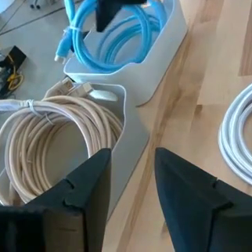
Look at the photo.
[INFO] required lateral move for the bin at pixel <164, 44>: right
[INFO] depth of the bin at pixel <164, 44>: 406 millimeters
